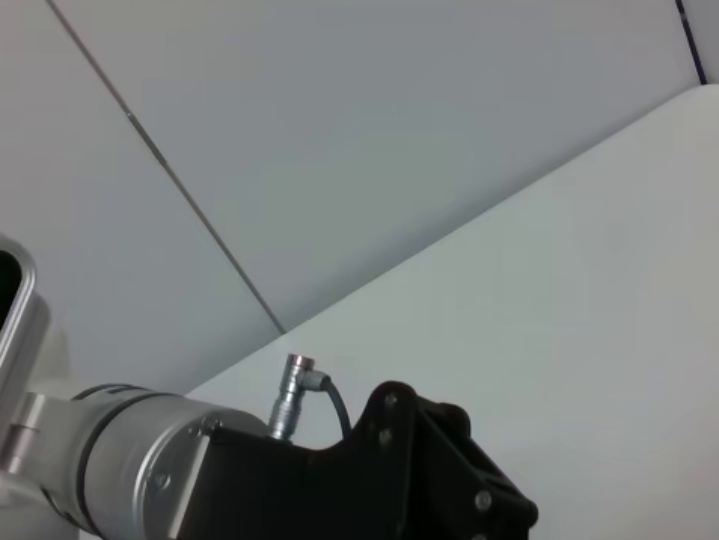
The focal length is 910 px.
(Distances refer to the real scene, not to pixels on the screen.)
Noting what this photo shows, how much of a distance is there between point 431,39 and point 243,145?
0.522 feet

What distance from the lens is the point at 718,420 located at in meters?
0.466

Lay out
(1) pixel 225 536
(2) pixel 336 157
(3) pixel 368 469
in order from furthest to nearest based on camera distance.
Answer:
(2) pixel 336 157 > (1) pixel 225 536 > (3) pixel 368 469

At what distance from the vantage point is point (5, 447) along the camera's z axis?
254mm

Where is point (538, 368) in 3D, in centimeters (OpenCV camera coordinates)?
(11.0, 6.1, 56.0)

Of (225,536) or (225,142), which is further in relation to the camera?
(225,142)

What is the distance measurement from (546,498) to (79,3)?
0.421 metres

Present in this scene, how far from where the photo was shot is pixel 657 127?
0.716 metres

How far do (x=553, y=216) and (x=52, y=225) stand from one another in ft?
1.205

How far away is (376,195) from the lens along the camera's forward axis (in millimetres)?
721

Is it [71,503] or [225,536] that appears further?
[71,503]

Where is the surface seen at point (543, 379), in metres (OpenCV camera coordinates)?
(0.111, 0.066, 0.551)

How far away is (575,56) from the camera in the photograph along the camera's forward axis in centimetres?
71.2

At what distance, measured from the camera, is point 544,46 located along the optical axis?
0.701 metres

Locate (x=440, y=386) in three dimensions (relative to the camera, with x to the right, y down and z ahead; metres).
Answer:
(0.053, 0.076, 0.594)

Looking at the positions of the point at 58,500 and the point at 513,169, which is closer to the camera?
the point at 58,500

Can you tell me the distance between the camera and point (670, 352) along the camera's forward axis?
519 millimetres

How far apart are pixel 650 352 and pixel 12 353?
39.3 cm

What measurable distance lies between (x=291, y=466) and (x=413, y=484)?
3.8 centimetres

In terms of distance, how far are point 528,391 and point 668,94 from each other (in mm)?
329

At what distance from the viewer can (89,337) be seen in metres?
0.708

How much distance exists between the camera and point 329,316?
2.375ft

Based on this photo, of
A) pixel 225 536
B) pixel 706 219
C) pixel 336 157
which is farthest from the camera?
pixel 336 157
